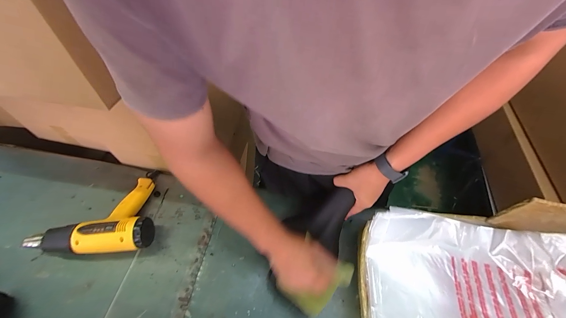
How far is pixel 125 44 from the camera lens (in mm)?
200

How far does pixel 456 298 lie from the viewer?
1.589 ft

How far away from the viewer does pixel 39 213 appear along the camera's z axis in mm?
619

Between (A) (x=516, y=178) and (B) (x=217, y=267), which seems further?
(A) (x=516, y=178)

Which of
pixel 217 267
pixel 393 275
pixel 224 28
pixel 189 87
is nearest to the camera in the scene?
pixel 224 28

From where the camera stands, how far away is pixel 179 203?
0.660 meters

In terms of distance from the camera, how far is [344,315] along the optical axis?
52.2 centimetres

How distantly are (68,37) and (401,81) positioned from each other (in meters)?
0.392

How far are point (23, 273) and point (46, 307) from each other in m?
0.111

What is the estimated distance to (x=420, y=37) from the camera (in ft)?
0.703

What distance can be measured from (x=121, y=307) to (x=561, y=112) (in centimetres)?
131.6

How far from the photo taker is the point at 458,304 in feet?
1.568

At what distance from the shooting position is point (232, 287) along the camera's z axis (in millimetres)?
546

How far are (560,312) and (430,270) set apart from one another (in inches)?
8.72

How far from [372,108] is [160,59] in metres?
0.241

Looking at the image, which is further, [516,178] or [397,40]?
[516,178]

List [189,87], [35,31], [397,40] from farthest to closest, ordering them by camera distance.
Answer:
1. [35,31]
2. [189,87]
3. [397,40]

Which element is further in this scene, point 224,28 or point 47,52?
point 47,52

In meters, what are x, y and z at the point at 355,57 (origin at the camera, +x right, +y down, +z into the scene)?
(0.068, -0.096, 0.230)

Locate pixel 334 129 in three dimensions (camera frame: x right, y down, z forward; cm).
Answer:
(6.9, -4.0, 32.9)

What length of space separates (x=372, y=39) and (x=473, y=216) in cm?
53.8

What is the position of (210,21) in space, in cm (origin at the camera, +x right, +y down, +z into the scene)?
(-5.6, -10.5, 18.7)

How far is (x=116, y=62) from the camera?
0.718 ft
